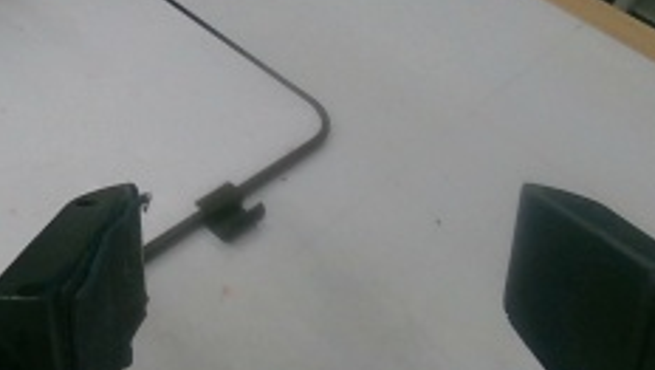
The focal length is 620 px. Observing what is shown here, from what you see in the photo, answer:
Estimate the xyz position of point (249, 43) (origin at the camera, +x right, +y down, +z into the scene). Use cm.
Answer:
(-3.7, -6.7, 29.1)

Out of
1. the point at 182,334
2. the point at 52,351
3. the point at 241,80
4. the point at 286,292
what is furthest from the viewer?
the point at 241,80

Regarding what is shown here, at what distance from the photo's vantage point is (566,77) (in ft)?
1.138

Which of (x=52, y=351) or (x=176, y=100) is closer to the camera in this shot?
(x=52, y=351)

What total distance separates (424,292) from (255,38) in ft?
0.497

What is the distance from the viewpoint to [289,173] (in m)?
0.238

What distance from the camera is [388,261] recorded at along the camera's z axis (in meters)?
0.221

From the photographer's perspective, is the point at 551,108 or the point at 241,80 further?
the point at 551,108

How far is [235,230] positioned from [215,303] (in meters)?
0.030

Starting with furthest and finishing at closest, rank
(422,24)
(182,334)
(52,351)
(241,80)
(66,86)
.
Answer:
(422,24) → (241,80) → (66,86) → (182,334) → (52,351)

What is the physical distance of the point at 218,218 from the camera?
0.686 ft

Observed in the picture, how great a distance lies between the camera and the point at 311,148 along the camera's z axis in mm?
250

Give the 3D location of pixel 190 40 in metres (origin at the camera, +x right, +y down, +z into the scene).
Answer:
(-0.062, -0.065, 0.277)

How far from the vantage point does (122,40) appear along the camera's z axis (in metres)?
0.264

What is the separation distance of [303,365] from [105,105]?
0.126m

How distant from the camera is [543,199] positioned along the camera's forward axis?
0.095m

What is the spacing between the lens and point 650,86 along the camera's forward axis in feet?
1.194

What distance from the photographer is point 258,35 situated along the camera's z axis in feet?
0.979

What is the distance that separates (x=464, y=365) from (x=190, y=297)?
0.090 m

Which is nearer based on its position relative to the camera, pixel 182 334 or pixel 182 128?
pixel 182 334

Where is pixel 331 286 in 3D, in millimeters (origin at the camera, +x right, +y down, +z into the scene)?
(1, 34, 206)

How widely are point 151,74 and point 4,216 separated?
92mm

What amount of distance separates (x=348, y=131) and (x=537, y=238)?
0.174 meters
